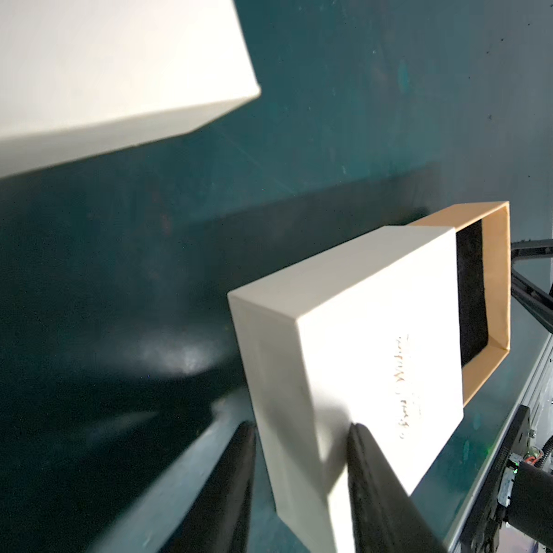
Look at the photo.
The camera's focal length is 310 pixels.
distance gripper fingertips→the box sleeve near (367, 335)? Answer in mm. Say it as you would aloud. Thirty-seven millimetres.
